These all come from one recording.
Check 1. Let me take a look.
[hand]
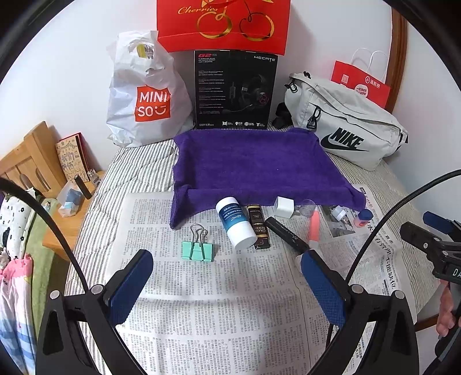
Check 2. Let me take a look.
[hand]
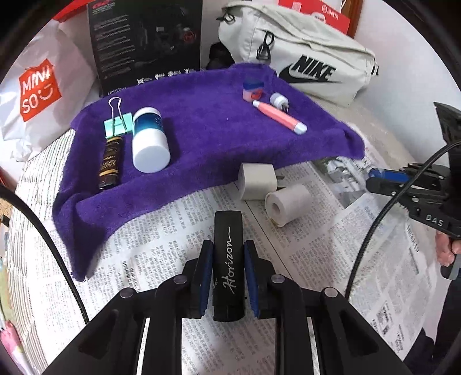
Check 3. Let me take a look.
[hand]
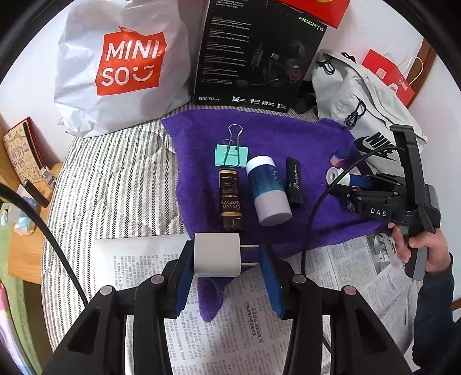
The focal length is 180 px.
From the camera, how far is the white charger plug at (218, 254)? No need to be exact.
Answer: 0.10 m
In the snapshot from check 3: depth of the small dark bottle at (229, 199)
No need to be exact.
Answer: 0.19 m
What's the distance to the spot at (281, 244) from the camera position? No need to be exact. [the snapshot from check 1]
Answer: 0.26 m
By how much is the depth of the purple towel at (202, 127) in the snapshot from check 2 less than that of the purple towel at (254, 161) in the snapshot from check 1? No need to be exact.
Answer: 0.17 m
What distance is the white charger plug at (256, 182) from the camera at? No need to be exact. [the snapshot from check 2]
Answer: 0.14 m
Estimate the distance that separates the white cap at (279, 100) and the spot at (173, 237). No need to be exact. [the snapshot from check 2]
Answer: 0.24 m
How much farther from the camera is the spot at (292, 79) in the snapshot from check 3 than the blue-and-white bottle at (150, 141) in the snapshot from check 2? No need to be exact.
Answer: 0.13 m
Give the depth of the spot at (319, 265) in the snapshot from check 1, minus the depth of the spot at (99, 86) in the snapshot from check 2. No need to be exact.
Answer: -0.14 m
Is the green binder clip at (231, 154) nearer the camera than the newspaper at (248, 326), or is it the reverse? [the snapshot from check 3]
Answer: the newspaper
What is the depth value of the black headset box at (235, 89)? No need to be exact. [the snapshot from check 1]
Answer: 0.40 m
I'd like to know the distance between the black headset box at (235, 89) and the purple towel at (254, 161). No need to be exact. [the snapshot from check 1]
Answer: 0.21 m
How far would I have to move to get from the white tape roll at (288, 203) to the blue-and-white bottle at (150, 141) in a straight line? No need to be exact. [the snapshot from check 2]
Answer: 0.13 m
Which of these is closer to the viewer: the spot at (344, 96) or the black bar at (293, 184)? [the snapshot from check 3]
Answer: the black bar at (293, 184)
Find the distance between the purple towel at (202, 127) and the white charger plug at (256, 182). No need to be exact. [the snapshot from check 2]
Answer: 0.11 m
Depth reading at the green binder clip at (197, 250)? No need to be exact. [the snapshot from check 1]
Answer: 0.23 m
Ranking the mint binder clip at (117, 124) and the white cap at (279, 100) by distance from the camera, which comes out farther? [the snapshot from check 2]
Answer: the white cap
